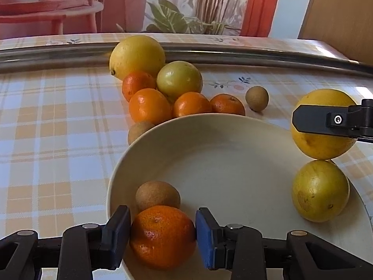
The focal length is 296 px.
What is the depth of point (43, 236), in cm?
17.5
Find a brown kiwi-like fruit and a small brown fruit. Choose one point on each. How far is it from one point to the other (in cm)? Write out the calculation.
Brown kiwi-like fruit: pixel (158, 195), depth ≈ 18.1 cm
Small brown fruit: pixel (257, 98), depth ≈ 30.9 cm
Offset in the image plane ≈ 13.4 cm
Depth offset = 30.9 - 18.1 = 12.8 cm
Straight-line distance = sqrt(offset in the image plane^2 + depth offset^2) = sqrt(13.4^2 + 12.8^2) = 18.5 cm
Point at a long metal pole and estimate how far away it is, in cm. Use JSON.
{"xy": [29, 61], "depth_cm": 31.9}
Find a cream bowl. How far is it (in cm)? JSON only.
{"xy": [229, 153], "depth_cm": 25.0}
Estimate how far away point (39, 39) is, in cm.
41.1
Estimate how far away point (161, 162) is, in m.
0.22
